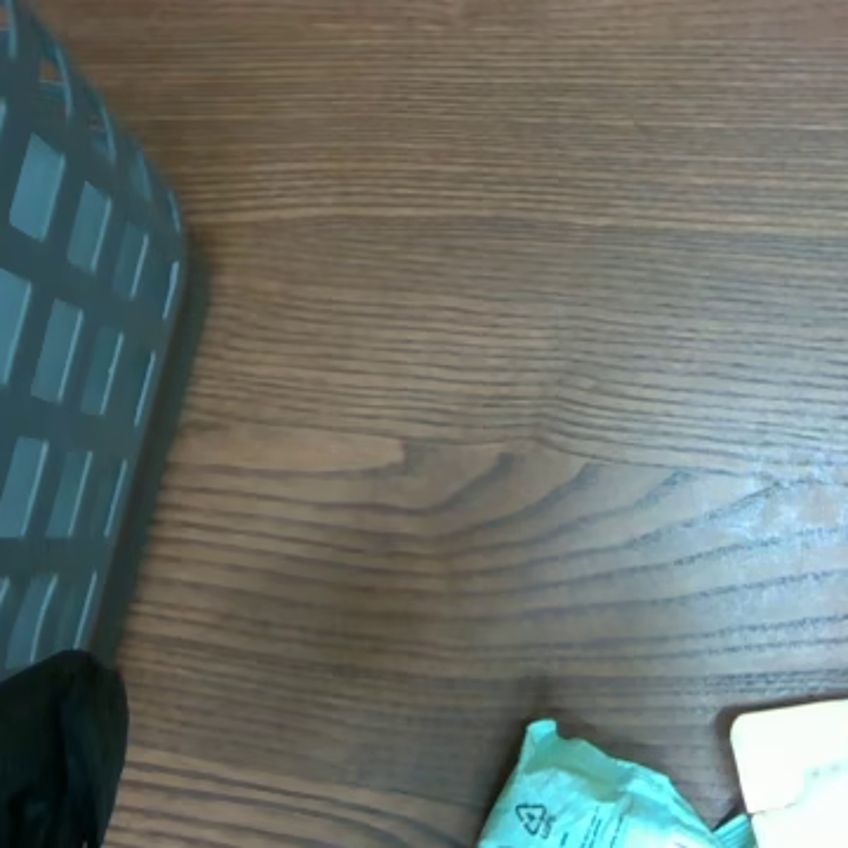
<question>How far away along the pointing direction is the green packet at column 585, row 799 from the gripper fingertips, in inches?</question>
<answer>3.5 in along the approach axis.</answer>
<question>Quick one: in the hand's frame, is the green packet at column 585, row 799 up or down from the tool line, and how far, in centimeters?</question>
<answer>You'd move 13.3 cm down.</answer>
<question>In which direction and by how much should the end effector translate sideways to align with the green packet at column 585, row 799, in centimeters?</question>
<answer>Best guess: 3.1 cm right.</answer>
